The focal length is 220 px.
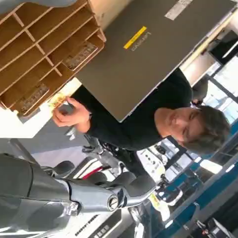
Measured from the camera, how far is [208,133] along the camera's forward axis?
2.836 ft

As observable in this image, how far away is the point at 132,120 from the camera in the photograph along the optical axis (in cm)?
103.8

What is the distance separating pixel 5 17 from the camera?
10.04 inches

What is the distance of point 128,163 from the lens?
2.365 m

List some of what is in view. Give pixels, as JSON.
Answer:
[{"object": "rack", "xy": [32, 55]}, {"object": "laptop", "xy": [146, 49]}]
